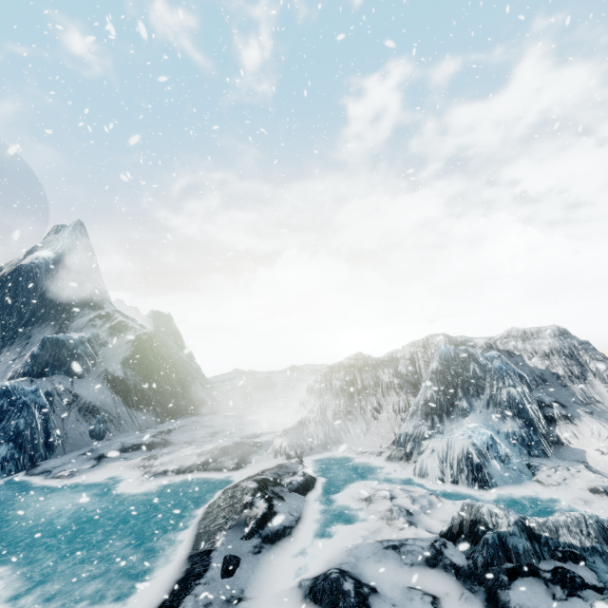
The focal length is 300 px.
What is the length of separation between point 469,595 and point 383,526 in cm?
308

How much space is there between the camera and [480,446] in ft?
39.8

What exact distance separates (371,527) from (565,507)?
615 cm

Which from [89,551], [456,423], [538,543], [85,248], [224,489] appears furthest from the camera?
[85,248]

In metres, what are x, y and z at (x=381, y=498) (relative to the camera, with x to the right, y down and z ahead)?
(2.73, 6.84, 10.71)

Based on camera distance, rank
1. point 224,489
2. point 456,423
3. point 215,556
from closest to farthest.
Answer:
point 215,556 < point 224,489 < point 456,423

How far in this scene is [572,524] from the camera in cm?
681

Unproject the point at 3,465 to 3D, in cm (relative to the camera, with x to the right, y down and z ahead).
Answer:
(-1912, 1024, 1933)

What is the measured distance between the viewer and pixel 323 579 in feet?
22.8

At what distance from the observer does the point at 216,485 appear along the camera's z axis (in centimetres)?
1455

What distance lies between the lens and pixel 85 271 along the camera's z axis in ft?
159

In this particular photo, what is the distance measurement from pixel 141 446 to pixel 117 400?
10.4 meters

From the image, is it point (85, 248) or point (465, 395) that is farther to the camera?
point (85, 248)

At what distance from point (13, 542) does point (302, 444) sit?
40.6 ft

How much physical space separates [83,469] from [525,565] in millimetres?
22115

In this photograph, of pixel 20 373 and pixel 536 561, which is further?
pixel 20 373

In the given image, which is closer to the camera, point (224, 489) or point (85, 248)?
point (224, 489)

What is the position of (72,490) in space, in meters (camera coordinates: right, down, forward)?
(-12.15, 9.81, 15.97)

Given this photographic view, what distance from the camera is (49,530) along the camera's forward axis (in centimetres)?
1203

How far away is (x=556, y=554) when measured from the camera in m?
6.50

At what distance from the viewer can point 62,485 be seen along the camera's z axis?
54.4 ft

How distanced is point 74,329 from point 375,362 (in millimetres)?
37444

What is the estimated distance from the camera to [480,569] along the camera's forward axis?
6.72 metres
